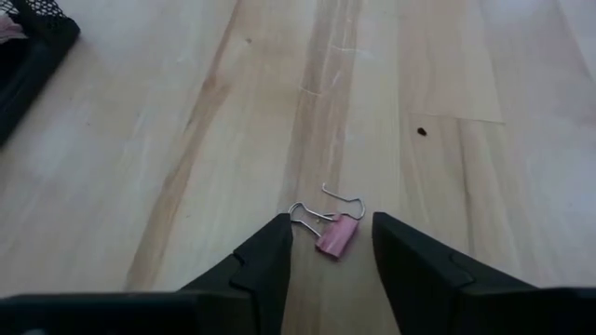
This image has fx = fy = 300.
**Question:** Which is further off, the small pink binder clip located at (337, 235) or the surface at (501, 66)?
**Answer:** surface at (501, 66)

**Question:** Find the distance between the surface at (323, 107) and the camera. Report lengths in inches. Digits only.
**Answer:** 5

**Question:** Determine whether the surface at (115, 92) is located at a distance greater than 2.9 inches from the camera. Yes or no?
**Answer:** yes

